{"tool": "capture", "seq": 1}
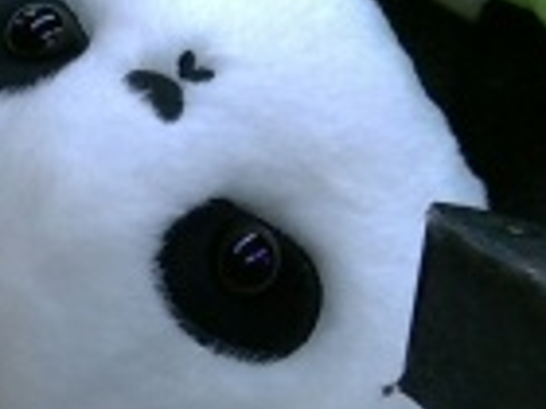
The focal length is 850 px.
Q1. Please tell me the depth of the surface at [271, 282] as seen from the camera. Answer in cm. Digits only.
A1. 12.5

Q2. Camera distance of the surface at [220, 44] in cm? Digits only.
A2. 12.5

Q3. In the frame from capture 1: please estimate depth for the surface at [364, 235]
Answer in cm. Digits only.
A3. 13.0

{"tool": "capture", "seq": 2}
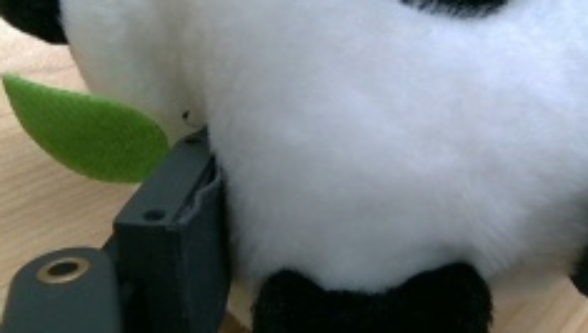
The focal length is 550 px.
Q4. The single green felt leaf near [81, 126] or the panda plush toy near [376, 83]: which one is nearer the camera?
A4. panda plush toy

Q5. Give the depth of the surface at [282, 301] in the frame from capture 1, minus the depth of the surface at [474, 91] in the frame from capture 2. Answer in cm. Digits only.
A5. 4.3

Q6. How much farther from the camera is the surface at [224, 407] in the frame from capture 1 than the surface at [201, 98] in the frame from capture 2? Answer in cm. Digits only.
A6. 2.9

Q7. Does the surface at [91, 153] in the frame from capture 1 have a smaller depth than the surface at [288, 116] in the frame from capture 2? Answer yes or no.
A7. no

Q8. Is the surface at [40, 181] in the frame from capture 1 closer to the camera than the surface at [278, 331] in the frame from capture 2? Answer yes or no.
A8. no

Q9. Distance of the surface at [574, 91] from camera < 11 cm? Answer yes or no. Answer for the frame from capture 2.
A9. yes

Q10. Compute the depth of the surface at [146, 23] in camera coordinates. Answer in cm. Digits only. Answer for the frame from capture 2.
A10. 9.5

